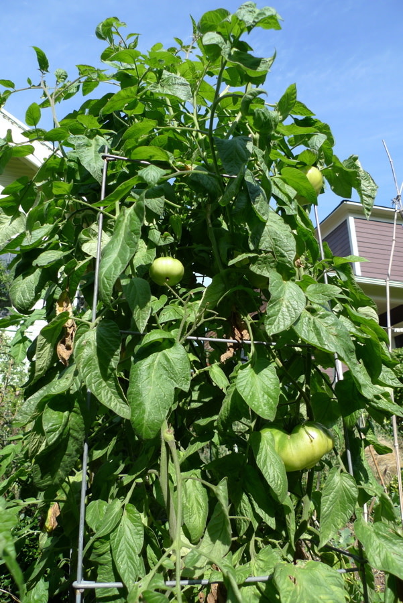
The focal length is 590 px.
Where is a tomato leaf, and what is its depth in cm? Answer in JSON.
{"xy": [121, 248], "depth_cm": 82.7}
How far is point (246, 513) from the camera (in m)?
0.927
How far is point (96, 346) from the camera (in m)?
0.879
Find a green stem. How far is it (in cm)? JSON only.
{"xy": [166, 484], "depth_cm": 88.9}
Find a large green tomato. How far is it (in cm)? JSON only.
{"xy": [301, 444], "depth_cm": 90.3}
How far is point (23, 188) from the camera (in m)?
1.158
